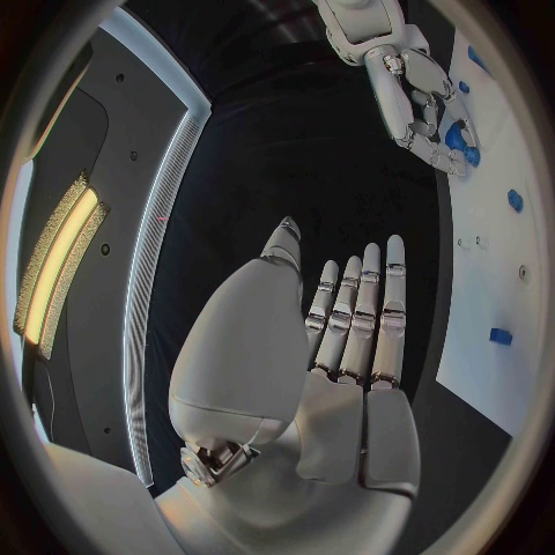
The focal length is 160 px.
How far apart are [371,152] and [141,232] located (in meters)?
1.55

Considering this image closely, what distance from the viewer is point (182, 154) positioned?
108.8 centimetres

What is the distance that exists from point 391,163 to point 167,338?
1.48 metres

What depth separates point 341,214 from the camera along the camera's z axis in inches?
23.80

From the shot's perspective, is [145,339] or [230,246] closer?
[230,246]

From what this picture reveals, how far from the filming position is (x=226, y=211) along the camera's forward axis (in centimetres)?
83.4

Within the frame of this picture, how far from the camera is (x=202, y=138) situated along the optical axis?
46.29 inches

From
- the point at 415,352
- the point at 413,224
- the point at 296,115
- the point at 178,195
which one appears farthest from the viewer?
the point at 178,195

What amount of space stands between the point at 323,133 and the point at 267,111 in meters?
0.52

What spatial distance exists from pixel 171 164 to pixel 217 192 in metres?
0.65

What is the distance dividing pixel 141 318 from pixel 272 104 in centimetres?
166.6

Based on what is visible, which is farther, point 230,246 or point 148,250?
point 148,250

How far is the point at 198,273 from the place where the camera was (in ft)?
2.69

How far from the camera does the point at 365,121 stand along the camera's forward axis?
25.21 inches

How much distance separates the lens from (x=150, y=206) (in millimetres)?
938

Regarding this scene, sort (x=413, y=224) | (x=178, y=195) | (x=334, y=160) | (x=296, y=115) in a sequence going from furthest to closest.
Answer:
(x=178, y=195) > (x=296, y=115) > (x=334, y=160) > (x=413, y=224)

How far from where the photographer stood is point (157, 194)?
972 mm

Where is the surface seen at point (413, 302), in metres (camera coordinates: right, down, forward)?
(0.449, 0.065, 0.415)

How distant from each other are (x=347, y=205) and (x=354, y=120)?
49.9cm

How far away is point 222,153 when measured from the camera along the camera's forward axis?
0.98 m

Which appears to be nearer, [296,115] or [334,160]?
[334,160]

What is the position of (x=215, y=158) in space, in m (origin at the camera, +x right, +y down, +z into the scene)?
(-0.485, -0.720, 0.997)

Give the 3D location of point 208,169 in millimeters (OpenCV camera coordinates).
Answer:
(-533, -652, 998)
